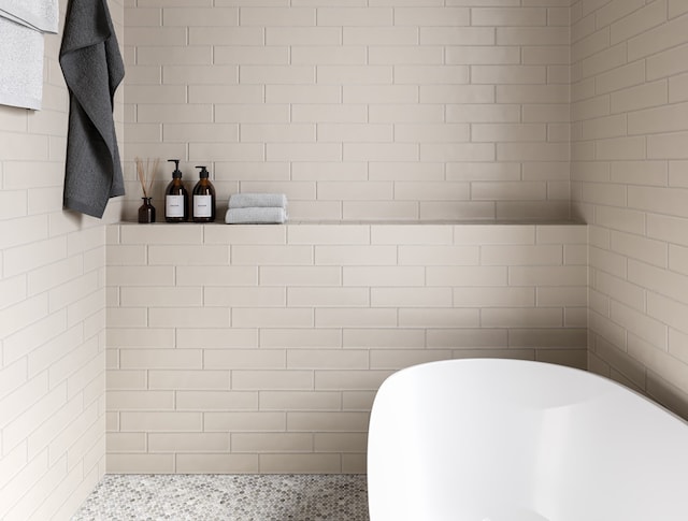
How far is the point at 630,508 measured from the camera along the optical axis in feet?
7.08

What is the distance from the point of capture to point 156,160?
3.40 meters

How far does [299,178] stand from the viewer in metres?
3.40

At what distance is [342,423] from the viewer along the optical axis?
3.27 metres

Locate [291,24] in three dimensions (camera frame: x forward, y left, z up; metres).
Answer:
(3.36, 0.25, 1.14)

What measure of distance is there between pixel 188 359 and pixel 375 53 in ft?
5.61

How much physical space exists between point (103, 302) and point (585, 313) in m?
2.23

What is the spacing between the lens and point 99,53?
2777mm

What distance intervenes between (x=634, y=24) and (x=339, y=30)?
4.41 ft

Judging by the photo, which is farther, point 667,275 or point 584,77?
point 584,77

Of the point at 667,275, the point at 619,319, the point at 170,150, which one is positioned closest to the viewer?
the point at 667,275

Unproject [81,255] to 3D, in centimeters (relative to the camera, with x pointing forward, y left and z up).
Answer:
(290, 109, 2)

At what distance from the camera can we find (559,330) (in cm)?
325

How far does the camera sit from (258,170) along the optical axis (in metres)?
3.39

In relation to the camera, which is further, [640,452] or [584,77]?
[584,77]

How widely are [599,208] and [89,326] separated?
2294mm

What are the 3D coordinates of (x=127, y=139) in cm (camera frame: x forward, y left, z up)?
(340, 106, 59)

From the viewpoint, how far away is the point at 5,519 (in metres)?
2.25

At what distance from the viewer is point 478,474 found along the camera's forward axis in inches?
104

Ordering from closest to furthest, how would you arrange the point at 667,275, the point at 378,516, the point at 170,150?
1. the point at 378,516
2. the point at 667,275
3. the point at 170,150

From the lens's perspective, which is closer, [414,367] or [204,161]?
[414,367]

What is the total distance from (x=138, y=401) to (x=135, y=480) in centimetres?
36

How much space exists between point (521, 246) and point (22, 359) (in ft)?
7.00
